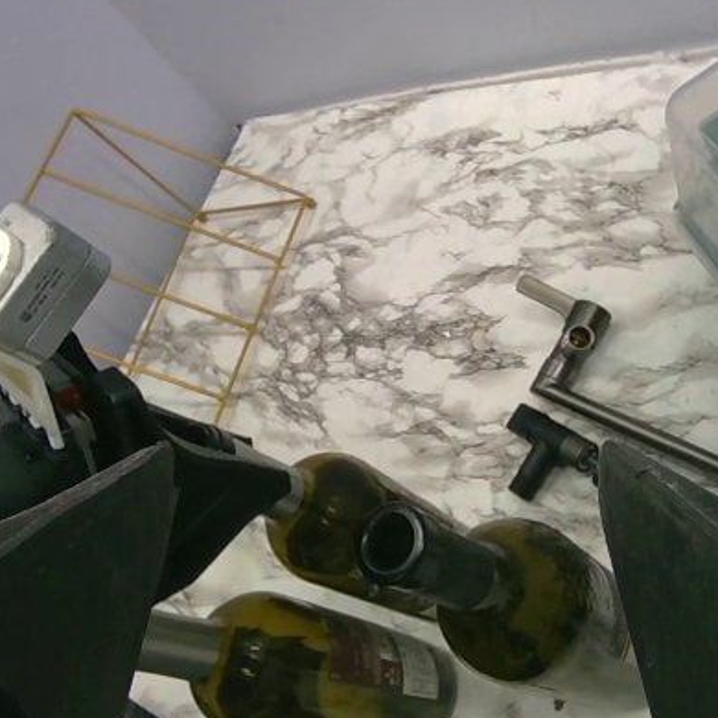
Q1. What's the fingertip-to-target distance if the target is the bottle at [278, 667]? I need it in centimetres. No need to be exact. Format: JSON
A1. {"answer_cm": 27}

